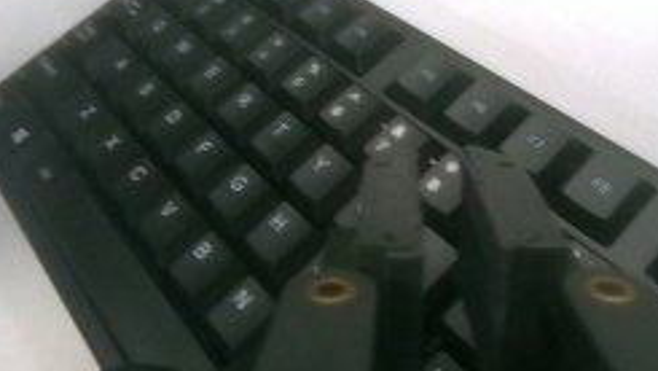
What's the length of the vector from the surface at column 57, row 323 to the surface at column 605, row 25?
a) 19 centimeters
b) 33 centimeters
a
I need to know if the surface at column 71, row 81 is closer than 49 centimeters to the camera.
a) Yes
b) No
a
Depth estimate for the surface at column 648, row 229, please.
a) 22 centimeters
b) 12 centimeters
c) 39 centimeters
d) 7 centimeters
b
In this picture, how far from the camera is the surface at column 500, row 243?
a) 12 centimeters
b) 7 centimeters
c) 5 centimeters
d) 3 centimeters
b
